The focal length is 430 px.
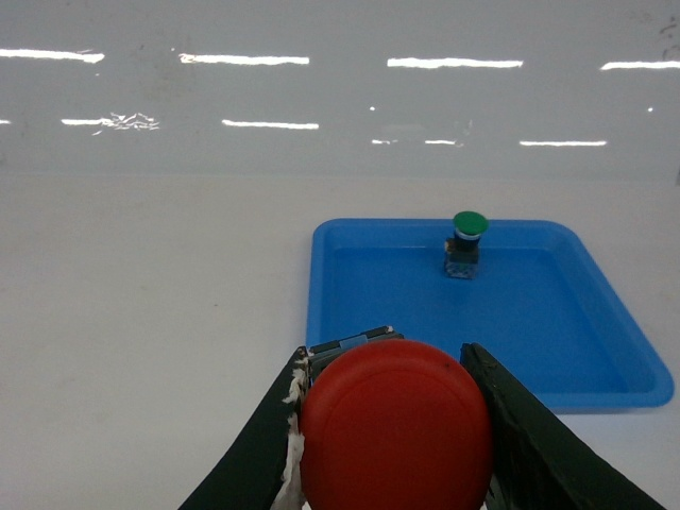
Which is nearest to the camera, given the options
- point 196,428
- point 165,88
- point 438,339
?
point 196,428

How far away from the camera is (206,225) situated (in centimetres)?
58.0

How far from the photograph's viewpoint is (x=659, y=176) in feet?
2.319

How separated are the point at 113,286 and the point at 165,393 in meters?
0.170

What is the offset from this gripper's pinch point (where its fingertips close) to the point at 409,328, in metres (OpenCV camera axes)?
(0.053, 0.040, 0.349)

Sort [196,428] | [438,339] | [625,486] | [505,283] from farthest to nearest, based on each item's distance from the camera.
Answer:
1. [505,283]
2. [438,339]
3. [196,428]
4. [625,486]

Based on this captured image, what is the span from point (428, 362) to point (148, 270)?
1.646ft

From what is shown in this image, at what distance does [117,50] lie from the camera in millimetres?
613

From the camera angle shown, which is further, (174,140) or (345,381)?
(174,140)

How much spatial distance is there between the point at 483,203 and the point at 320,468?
0.610 metres

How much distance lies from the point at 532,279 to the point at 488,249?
0.067m

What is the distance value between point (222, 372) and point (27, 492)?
0.167 metres

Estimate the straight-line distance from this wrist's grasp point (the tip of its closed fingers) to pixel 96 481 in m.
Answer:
0.350

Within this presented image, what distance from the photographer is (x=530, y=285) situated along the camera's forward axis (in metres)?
0.502

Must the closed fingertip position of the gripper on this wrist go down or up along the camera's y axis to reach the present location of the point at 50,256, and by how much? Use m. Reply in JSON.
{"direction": "up", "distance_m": 0.038}

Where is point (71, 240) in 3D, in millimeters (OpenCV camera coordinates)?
(-357, -37, 551)

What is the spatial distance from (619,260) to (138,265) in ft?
1.964

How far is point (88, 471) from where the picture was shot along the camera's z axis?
1.133 feet

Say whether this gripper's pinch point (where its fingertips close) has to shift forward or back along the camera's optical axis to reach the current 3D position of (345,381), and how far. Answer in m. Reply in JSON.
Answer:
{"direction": "back", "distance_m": 0.021}

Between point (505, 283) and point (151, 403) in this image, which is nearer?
point (151, 403)

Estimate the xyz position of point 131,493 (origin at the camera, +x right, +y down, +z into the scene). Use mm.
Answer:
(-170, 175, 334)

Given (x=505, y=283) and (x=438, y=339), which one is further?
(x=505, y=283)

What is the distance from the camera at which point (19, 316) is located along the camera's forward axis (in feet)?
1.507

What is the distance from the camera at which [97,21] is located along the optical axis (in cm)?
59.7

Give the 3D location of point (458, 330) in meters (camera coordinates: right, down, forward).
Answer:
(0.113, 0.065, 0.448)

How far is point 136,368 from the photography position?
0.415m

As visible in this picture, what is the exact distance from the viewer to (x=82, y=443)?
0.361 meters
